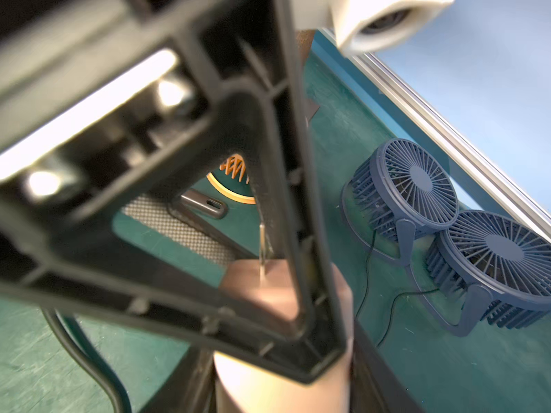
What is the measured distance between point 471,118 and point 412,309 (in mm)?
337

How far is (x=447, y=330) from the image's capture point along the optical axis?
0.326m

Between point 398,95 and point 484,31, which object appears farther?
point 398,95

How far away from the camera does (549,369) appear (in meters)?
0.344

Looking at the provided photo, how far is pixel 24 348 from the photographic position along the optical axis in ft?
0.675

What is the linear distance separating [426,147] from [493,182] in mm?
121

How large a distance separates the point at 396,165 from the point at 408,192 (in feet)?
0.140

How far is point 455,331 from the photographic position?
1.031ft

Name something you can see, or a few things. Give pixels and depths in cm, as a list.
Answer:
- aluminium rail [478, 164]: 41.9 cm

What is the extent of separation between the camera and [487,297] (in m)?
0.261

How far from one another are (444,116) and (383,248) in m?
0.289

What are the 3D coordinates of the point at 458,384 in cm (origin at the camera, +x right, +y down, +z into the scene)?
(22.4, 20.3, 29.7)

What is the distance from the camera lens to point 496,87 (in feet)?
1.247

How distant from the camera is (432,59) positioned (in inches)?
17.26

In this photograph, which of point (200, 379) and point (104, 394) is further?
point (104, 394)

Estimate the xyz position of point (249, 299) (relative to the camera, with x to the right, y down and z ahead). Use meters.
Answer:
(-0.008, 0.025, 0.067)

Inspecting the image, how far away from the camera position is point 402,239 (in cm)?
29.8

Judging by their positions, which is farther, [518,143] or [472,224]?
[518,143]
